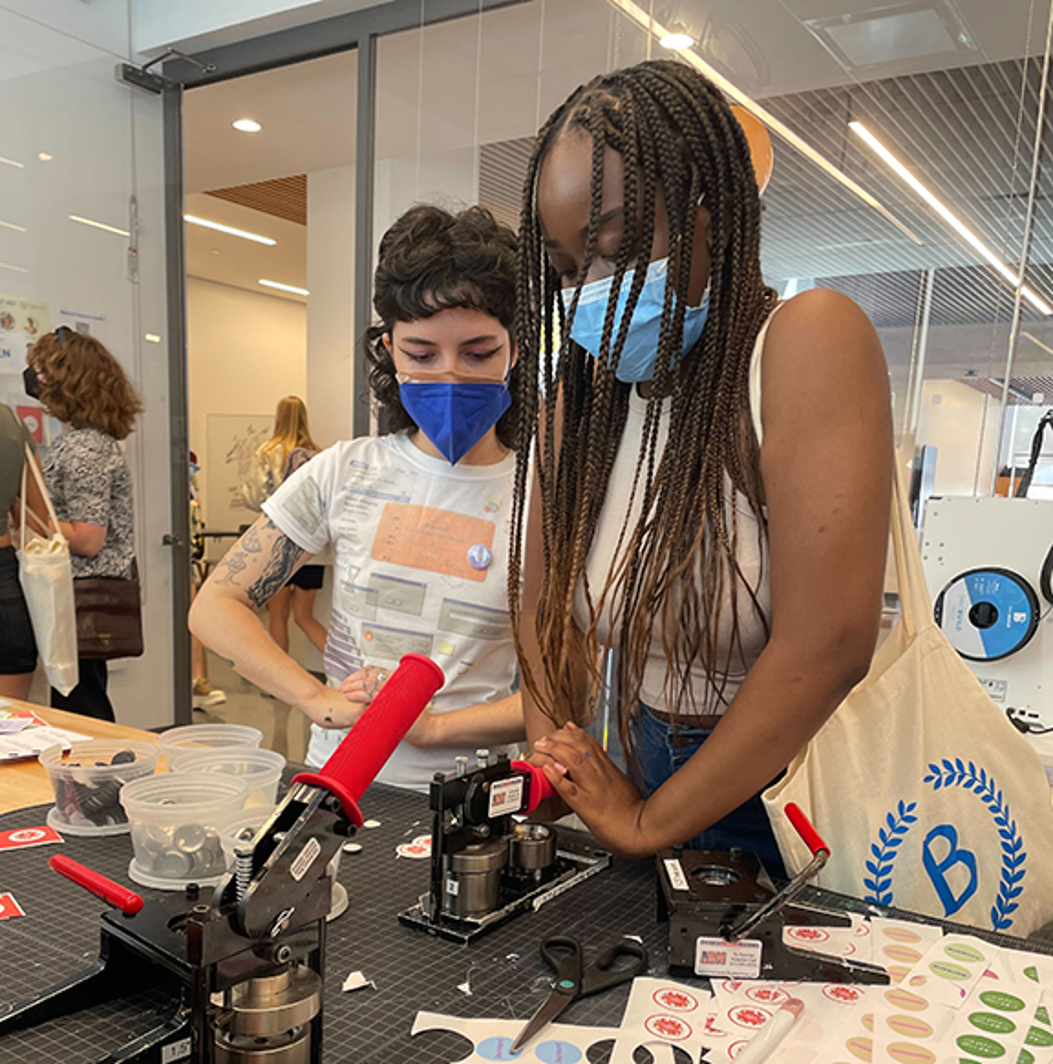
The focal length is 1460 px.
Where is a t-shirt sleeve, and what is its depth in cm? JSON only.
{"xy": [306, 503], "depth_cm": 211.4}
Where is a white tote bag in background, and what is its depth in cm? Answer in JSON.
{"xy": [48, 591], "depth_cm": 330.4}
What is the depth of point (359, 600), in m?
2.092
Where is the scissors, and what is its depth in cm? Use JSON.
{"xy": [580, 978], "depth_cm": 129.8}
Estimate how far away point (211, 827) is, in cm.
153.3
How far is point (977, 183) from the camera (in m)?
3.093
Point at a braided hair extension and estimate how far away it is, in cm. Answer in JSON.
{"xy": [596, 406], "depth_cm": 158.7}
